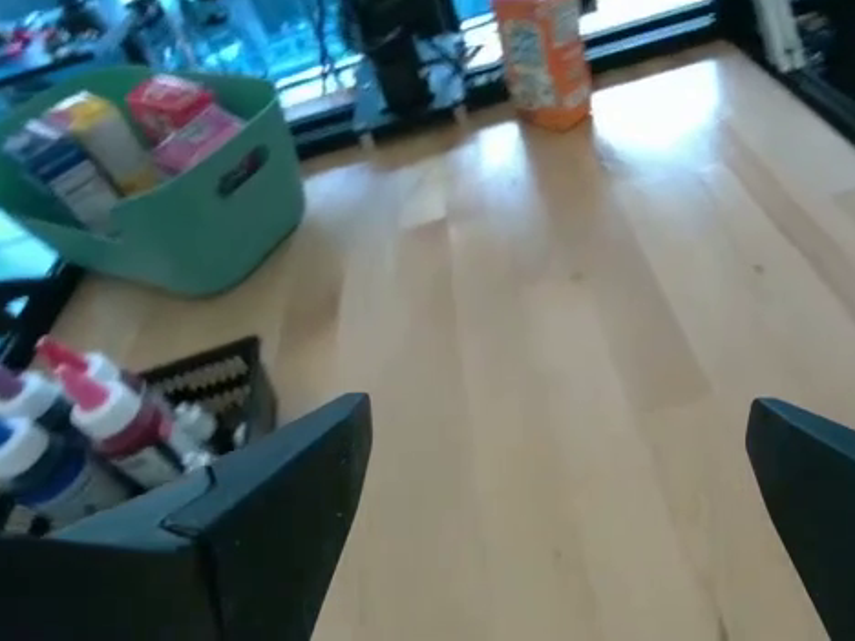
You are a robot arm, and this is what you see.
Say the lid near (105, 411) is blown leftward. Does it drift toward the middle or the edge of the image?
the edge
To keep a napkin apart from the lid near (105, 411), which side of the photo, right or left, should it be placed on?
right
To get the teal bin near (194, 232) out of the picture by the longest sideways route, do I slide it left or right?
right
